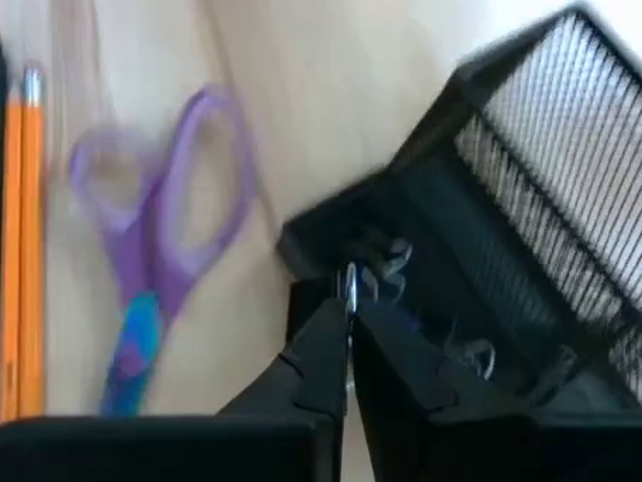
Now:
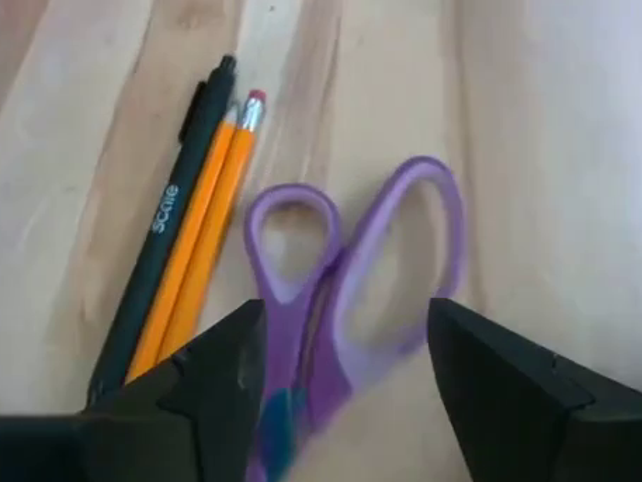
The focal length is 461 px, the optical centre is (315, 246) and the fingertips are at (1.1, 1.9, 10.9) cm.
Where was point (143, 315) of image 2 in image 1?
out of view
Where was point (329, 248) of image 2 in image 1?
[146, 179]
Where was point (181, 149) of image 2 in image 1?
out of view
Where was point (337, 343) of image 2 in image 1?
[172, 248]
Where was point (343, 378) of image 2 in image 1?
[183, 272]
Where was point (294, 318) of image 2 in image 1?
[131, 239]
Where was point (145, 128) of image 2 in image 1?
out of view
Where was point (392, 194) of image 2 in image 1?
[188, 125]
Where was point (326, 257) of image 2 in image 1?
[146, 187]
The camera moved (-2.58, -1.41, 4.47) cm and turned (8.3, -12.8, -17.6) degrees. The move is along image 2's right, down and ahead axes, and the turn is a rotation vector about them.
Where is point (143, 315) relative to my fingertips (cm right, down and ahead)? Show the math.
Same point in image 1: out of view, so can't triangulate
Depth by eye ≈ 14.2 cm
Right of the camera = (x - centre x) * depth / focal length = (143 - 315) * 14.2 / 461 = -5.3 cm
Down from the camera = (y - centre y) * depth / focal length = (315 - 246) * 14.2 / 461 = 2.1 cm
From the fingertips = (right, down, depth) - fingertips = (-5.3, 2.1, 14.2) - (1.1, 1.9, 10.9) = (-6.4, 0.2, 3.3) cm
Would the fingertips close on that exact spot? no
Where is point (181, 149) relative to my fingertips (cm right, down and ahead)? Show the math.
Same point in image 1: out of view, so can't triangulate
Depth by eye ≈ 16.4 cm
Right of the camera = (x - centre x) * depth / focal length = (181 - 315) * 16.4 / 461 = -4.8 cm
Down from the camera = (y - centre y) * depth / focal length = (149 - 246) * 16.4 / 461 = -3.5 cm
From the fingertips = (right, down, depth) - fingertips = (-4.8, -3.5, 16.4) - (1.1, 1.9, 10.9) = (-5.9, -5.4, 5.5) cm
Would the fingertips close on that exact spot? no
